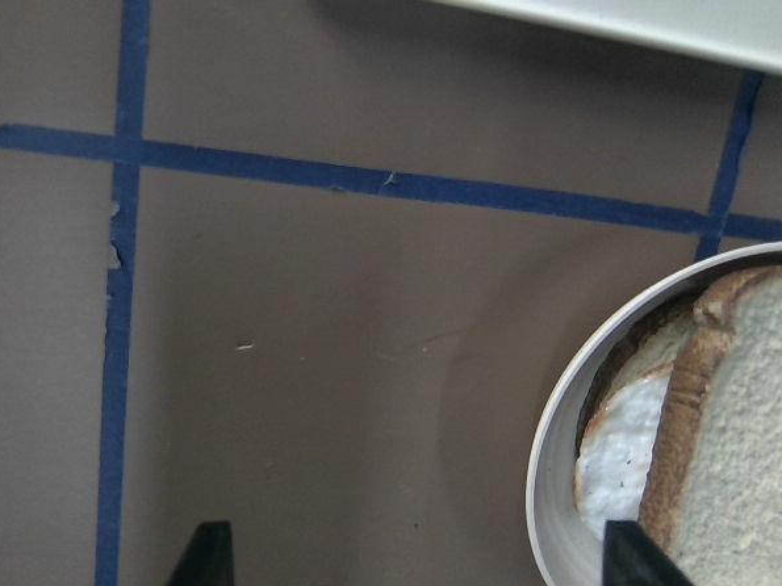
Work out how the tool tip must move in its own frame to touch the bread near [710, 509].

right 4.8 inches, down 1.0 inches, forward 3.0 inches

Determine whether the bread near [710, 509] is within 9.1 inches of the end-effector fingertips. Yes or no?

yes

